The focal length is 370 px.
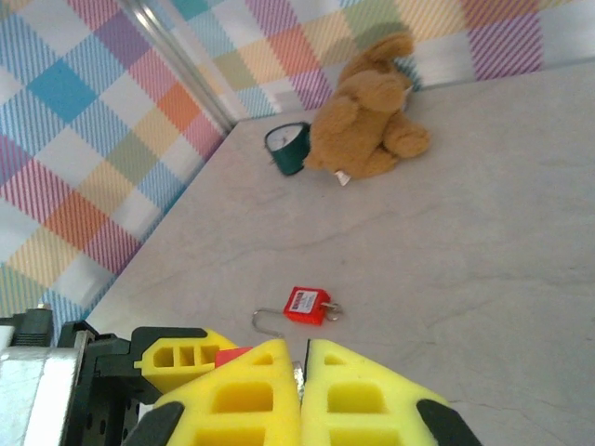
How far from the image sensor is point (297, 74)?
0.735 meters

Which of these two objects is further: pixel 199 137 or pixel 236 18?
pixel 199 137

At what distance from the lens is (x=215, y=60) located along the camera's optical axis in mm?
819

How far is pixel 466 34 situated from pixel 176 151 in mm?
644

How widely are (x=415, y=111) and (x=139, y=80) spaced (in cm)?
58.8

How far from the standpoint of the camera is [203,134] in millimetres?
927

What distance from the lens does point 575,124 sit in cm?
42.2

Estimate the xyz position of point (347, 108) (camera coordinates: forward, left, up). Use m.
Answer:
(0.473, -0.070, 0.151)

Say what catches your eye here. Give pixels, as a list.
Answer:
- tiny key [299, 373]
- wire shackle [268, 309]

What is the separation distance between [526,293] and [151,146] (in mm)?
766

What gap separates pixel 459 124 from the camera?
519 millimetres

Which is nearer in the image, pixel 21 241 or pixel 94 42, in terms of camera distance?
pixel 21 241

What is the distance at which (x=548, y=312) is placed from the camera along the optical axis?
313 millimetres

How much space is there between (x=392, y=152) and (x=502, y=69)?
213 mm

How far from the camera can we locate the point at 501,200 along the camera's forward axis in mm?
406

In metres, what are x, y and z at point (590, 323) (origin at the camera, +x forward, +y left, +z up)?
(0.293, -0.241, -0.081)

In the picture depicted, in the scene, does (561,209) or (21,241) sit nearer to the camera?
(561,209)

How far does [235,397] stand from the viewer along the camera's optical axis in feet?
0.234
